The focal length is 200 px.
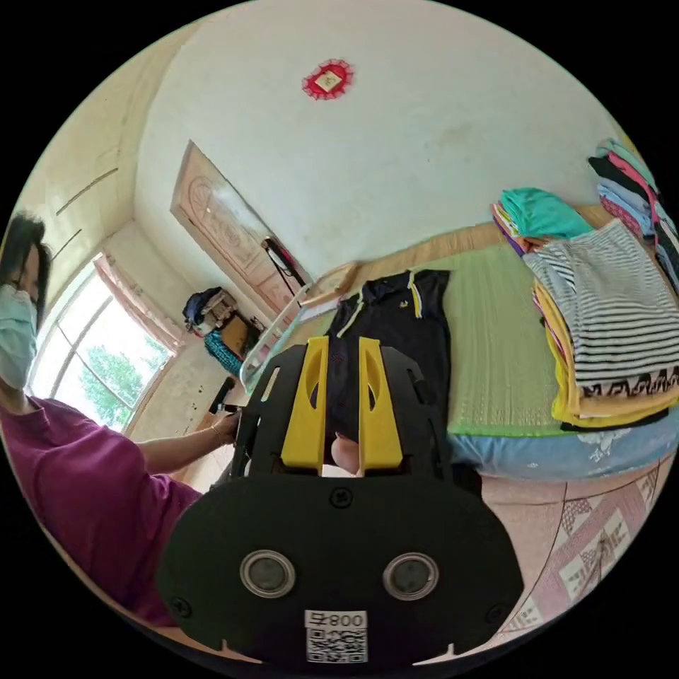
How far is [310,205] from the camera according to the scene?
3.529 feet

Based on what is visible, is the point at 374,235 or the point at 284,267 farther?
the point at 284,267

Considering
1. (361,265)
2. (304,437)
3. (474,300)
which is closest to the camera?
(304,437)

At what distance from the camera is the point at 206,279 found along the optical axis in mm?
2138

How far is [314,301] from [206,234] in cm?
164.7

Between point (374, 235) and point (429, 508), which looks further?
point (374, 235)

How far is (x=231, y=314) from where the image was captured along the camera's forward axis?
227.7 cm

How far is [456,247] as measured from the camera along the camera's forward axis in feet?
2.526

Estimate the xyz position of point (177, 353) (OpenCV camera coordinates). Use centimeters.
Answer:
(-231.3, 13.9, 222.1)

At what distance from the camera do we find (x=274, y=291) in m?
1.976

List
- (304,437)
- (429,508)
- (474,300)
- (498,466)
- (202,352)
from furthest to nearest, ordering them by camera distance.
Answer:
(202,352)
(474,300)
(498,466)
(304,437)
(429,508)

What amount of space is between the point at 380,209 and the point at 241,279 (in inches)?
68.32

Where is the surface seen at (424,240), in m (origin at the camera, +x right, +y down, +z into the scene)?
(0.483, -0.599, 0.996)

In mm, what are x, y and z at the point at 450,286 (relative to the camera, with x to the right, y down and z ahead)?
(391, -202, 626)

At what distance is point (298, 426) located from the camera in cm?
6.8

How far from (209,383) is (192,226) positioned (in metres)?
2.152

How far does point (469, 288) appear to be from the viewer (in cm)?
56.3

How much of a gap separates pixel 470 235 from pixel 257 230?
1.535m

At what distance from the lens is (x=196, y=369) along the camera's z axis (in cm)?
243.1

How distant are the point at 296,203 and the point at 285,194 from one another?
0.105 m

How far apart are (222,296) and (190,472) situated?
250.4cm

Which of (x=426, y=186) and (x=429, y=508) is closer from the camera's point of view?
(x=429, y=508)

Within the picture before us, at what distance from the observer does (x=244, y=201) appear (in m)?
1.184
